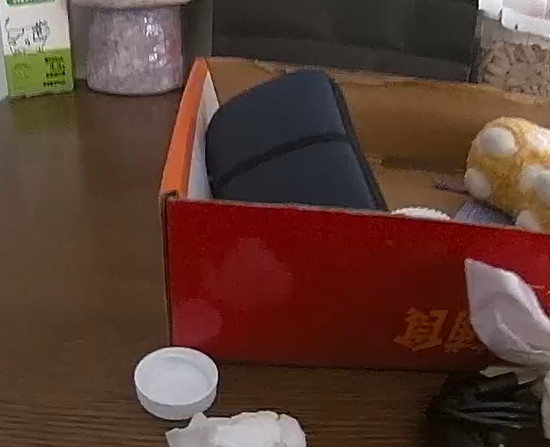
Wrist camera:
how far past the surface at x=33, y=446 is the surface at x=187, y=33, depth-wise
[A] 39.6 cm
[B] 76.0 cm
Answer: [A]
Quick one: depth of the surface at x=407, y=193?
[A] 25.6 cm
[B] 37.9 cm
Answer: [B]
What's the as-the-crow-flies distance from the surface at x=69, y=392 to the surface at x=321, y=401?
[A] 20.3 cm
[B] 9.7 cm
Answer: [B]
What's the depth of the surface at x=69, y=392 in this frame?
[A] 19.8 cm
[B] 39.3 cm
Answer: [A]
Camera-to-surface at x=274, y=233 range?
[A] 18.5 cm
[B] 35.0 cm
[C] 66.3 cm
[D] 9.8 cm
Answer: [A]
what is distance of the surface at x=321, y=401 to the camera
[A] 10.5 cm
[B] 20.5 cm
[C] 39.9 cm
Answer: [B]
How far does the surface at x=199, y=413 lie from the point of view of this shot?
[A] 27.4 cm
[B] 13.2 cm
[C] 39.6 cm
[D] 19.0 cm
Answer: [D]
